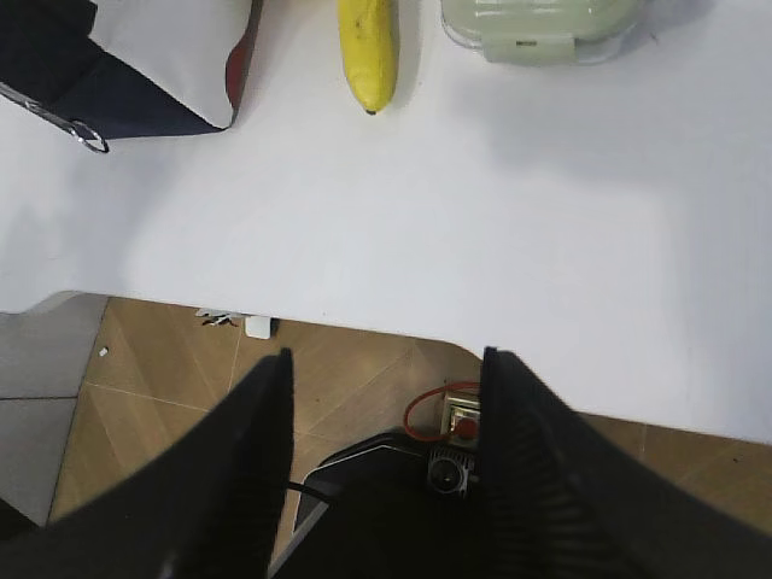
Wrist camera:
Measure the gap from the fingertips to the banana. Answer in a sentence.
The Euclidean distance from the gripper fingertips to the banana is 27.7 cm.
